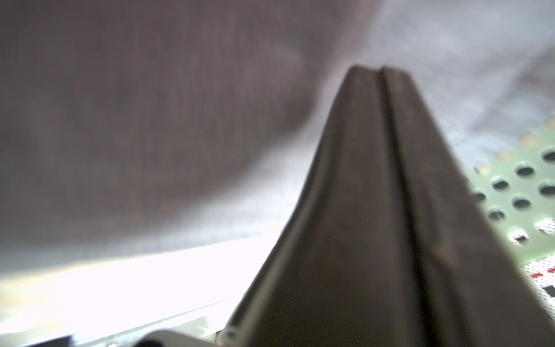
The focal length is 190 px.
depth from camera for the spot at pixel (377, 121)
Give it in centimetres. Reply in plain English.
The camera sees the spot at pixel (377, 121) at a depth of 7.2 centimetres.
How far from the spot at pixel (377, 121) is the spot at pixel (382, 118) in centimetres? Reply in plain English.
The actual distance between the spot at pixel (382, 118) and the spot at pixel (377, 121) is close to 0.3 centimetres.
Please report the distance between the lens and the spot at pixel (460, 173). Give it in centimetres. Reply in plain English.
From the viewpoint of this photo, the spot at pixel (460, 173) is 6.8 centimetres away.
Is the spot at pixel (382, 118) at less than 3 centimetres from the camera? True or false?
False
